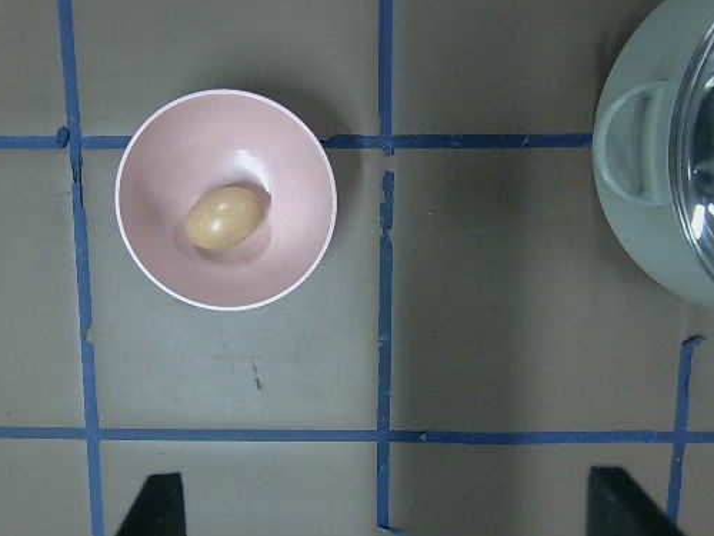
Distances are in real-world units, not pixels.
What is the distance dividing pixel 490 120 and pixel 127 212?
0.892 feet

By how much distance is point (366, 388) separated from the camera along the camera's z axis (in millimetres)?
535

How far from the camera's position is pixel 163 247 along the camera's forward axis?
474 millimetres

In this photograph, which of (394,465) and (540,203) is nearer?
(540,203)

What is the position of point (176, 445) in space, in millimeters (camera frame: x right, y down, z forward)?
(-149, 146, 543)

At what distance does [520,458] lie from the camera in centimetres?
54.8

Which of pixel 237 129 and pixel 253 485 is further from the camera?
pixel 253 485

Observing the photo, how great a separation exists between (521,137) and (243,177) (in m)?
0.212

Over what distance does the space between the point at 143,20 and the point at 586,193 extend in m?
0.357

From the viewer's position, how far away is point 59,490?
1.803 feet

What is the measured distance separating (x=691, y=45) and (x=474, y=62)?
15.7 cm

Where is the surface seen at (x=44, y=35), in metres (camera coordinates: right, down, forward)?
(-0.233, -0.174, 0.479)

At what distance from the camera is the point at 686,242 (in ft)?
1.257

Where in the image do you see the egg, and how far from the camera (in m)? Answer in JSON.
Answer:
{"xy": [224, 216], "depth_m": 0.470}

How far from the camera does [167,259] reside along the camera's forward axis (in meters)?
0.471

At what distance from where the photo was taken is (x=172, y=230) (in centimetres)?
48.9

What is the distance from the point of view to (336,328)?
526 mm

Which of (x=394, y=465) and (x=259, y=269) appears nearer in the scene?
(x=259, y=269)
